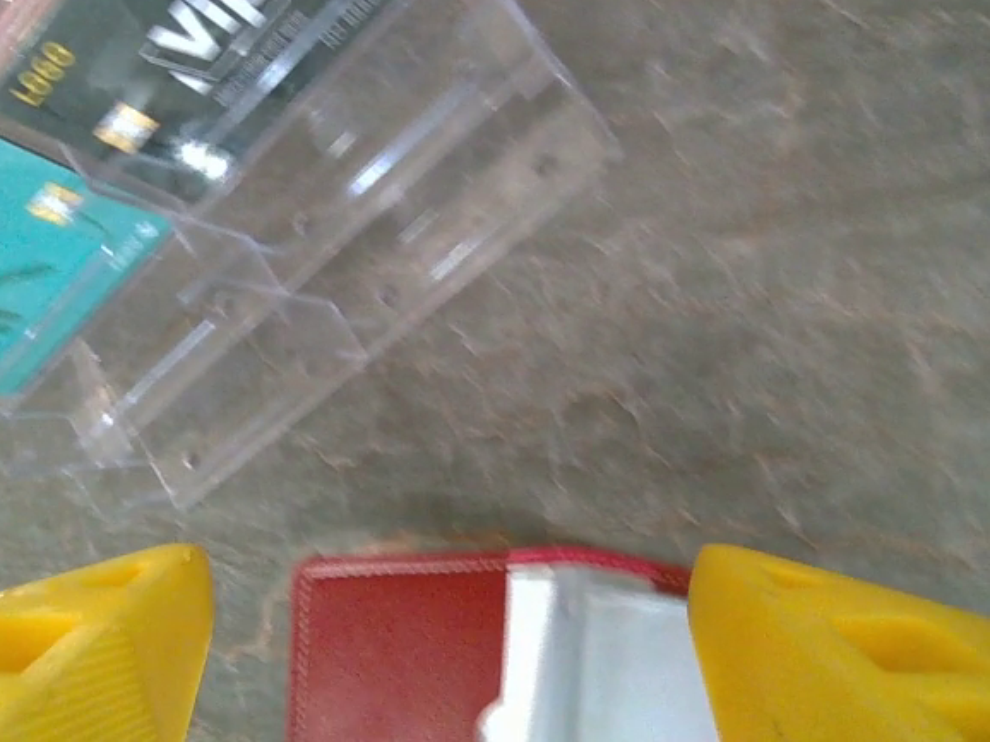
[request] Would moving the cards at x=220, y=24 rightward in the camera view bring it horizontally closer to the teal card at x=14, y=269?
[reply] no
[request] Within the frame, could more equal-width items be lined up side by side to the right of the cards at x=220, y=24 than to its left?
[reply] yes
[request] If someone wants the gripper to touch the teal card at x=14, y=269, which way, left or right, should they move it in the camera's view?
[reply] left
